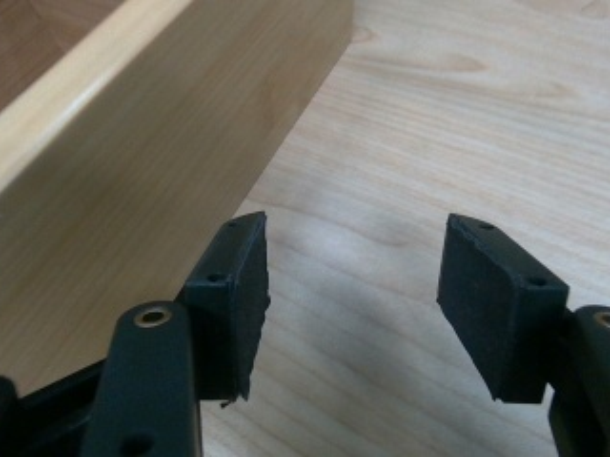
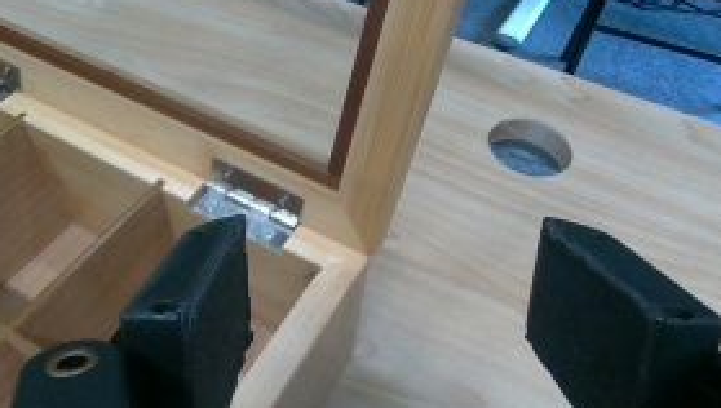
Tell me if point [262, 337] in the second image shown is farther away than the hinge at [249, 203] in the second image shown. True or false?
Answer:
true
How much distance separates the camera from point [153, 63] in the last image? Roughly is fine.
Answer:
36cm
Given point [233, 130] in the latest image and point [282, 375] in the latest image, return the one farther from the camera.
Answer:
point [233, 130] in the latest image
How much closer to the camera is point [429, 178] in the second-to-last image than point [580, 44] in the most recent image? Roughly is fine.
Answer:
98cm
